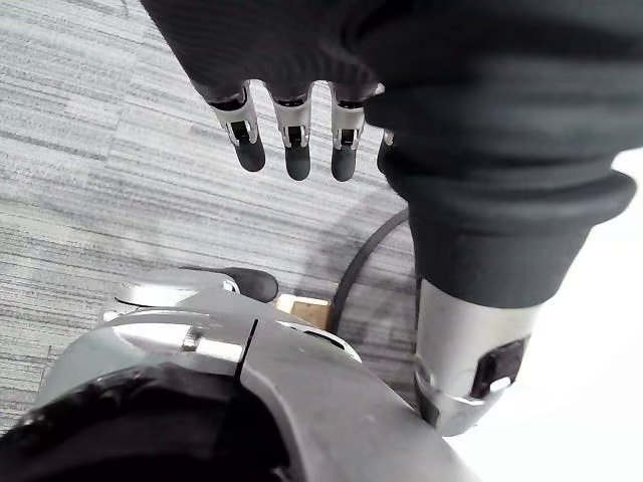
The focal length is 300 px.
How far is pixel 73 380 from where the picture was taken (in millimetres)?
144

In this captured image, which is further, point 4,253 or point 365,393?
point 4,253

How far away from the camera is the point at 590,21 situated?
6.0 cm

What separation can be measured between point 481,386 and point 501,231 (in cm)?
6.2

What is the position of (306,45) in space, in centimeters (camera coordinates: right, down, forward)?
(-0.7, -5.9, 8.8)

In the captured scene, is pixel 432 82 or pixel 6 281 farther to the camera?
pixel 6 281

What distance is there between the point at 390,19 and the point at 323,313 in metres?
0.573

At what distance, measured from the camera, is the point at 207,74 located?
11.6 cm

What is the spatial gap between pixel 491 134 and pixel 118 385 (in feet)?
0.524

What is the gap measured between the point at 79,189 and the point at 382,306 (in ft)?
2.031

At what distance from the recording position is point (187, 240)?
1.904 feet

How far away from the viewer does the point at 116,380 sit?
0.130 m

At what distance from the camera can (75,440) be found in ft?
0.352

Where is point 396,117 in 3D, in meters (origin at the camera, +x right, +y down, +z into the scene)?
(0.016, -0.032, 0.073)

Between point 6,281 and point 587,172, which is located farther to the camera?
point 6,281

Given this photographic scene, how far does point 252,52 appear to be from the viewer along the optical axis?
96mm

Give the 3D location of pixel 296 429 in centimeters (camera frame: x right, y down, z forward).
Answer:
(-1.2, 6.7, 11.4)

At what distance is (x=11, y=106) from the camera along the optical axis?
541 mm

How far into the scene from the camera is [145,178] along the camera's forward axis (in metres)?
0.575

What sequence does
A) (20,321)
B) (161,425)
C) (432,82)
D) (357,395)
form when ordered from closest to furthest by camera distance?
(432,82) → (161,425) → (357,395) → (20,321)

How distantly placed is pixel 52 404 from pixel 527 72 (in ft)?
0.609

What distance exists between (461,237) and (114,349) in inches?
6.57

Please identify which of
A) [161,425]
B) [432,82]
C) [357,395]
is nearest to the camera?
[432,82]
